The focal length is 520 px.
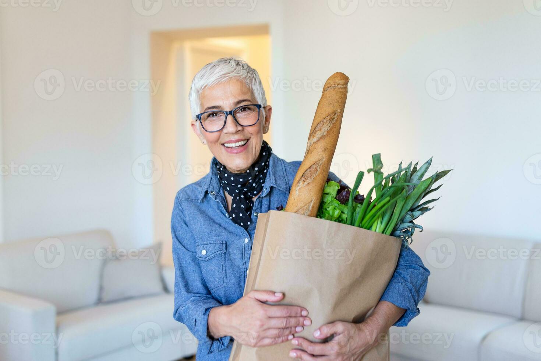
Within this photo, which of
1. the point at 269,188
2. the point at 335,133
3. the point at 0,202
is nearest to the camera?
the point at 335,133

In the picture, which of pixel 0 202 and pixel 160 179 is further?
pixel 160 179

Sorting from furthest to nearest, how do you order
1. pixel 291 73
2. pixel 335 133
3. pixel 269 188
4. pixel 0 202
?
1. pixel 291 73
2. pixel 0 202
3. pixel 269 188
4. pixel 335 133

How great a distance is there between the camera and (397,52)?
3.95 meters

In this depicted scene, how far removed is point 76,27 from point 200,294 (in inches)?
153

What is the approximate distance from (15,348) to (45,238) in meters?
0.85

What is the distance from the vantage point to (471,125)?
12.0 feet

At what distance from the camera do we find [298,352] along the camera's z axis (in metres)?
1.08

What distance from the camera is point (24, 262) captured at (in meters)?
3.26

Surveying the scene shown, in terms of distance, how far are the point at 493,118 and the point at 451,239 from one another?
87cm

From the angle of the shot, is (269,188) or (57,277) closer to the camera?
(269,188)

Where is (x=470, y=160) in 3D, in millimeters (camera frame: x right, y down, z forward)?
(1395, -140, 3658)

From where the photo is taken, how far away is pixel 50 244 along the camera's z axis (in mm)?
3428

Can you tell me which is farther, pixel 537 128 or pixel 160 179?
pixel 160 179

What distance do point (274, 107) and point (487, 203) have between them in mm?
1919

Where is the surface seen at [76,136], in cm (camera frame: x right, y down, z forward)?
(-166, -38, 449)

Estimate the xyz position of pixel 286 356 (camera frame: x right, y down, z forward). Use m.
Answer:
(0.03, 0.37, 1.09)

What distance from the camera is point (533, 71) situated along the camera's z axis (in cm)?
338

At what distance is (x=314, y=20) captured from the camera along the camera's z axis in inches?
171

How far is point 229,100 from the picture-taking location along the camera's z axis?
1.35 m

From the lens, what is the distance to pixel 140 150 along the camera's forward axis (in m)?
5.04

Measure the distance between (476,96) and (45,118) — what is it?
3277mm

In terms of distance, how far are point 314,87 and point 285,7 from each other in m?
0.73
